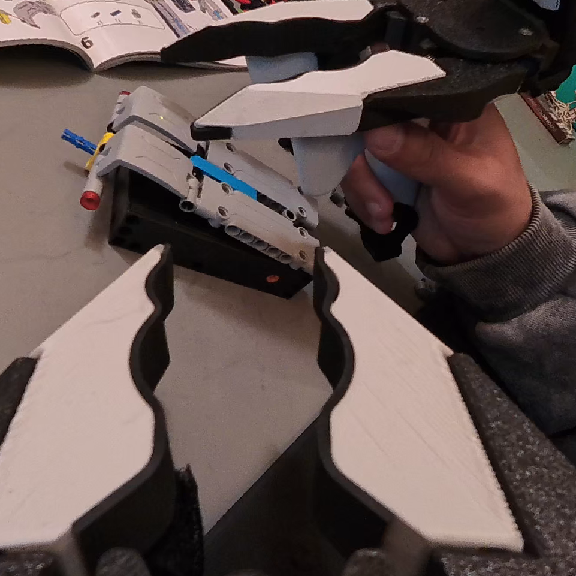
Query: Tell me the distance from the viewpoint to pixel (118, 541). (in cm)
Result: 6.5 centimeters.
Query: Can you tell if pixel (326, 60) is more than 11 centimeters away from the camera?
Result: Yes.
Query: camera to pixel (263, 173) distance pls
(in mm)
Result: 257 millimeters.
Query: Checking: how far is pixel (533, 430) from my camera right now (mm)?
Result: 81 millimeters.
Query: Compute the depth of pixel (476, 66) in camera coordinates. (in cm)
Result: 20.7 centimeters.
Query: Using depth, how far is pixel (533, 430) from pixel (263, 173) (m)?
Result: 0.203 meters.
